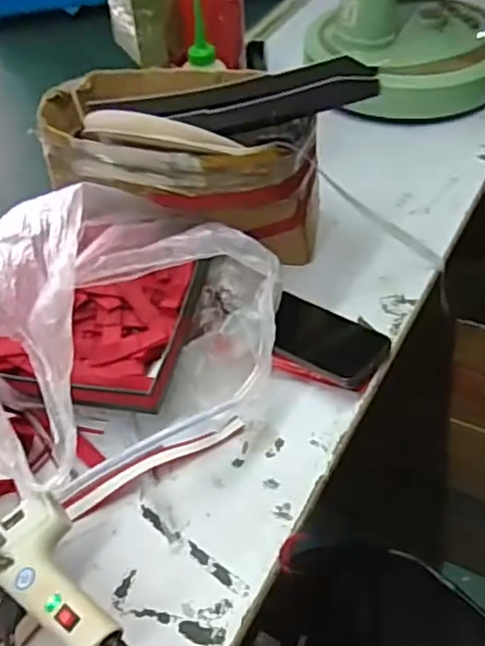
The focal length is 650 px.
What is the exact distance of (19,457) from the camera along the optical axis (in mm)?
429

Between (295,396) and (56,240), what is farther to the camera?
(295,396)

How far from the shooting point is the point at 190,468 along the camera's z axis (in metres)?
0.51

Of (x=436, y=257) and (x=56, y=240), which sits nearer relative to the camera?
(x=56, y=240)

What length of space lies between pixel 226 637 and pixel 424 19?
2.680ft

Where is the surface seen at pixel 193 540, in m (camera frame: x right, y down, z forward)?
(-0.037, 0.163, 0.468)

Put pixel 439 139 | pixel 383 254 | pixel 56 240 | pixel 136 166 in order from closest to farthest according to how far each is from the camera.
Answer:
pixel 56 240
pixel 136 166
pixel 383 254
pixel 439 139

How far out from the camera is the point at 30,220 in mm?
504

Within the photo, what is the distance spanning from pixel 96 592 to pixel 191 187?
35.5cm

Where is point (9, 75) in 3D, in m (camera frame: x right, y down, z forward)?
(-0.408, -0.427, 1.197)

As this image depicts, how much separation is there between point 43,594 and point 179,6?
2.187 feet

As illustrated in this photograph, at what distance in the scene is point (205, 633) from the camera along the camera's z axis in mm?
418

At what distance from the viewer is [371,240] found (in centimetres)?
68.5

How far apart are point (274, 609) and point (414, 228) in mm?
562

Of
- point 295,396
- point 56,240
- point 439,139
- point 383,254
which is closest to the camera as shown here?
point 56,240

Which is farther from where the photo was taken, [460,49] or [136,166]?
[460,49]

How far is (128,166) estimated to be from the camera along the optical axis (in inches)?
24.17

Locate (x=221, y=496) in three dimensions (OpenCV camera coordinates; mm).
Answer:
(-16, 136, 493)

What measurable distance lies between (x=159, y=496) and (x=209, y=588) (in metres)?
0.09

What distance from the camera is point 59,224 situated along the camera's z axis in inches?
19.62

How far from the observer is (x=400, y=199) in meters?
0.74

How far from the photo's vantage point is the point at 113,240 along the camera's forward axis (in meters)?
0.53

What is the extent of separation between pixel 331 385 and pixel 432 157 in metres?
0.37
